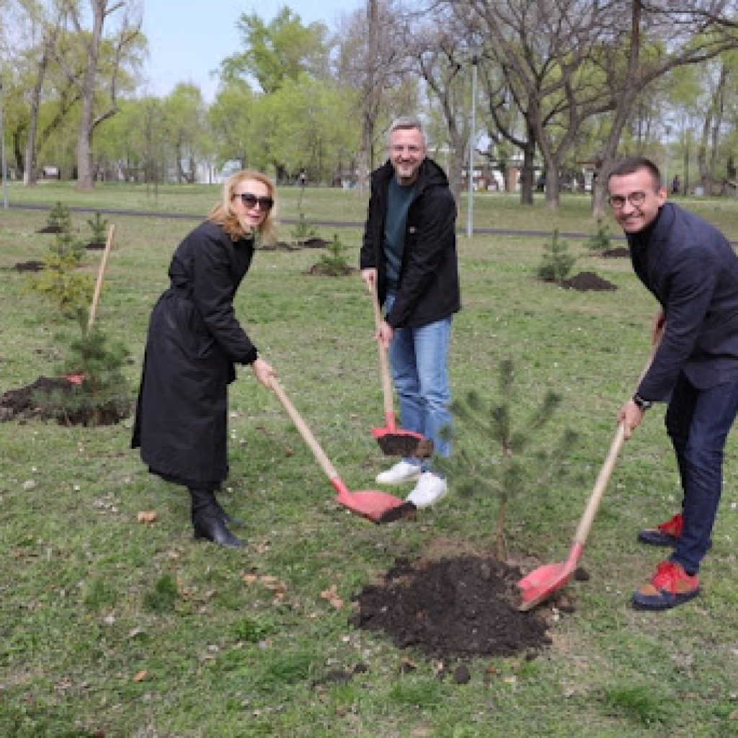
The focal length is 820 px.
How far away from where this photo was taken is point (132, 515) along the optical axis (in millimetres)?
4508

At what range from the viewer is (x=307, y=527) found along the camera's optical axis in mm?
4410

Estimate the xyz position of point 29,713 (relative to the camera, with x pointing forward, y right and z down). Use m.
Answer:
(2.95, -1.22, 1.23)

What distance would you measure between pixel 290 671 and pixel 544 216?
27100 mm

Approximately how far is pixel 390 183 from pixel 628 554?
2.30m

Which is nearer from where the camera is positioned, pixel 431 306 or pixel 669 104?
pixel 431 306

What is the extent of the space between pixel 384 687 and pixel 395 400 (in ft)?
12.8

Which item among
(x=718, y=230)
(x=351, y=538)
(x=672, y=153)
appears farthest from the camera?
(x=672, y=153)

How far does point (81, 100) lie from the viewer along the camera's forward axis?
53250mm

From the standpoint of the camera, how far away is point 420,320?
437 centimetres

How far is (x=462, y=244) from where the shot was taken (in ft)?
63.2

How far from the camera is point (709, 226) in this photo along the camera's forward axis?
348 cm

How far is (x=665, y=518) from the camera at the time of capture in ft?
15.1

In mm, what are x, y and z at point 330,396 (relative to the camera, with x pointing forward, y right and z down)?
(6809, -318, 223)

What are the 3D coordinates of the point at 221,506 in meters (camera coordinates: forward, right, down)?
(4.60, -0.82, 0.77)

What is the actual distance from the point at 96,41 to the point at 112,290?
29.1 meters

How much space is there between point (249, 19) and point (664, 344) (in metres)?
68.0

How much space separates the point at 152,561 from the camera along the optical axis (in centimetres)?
403

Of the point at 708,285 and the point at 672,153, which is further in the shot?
the point at 672,153

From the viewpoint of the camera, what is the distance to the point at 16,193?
112 ft

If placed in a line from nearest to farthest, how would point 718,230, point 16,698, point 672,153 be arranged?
1. point 16,698
2. point 718,230
3. point 672,153

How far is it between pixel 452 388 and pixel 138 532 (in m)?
3.52

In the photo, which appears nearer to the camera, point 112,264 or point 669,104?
point 112,264
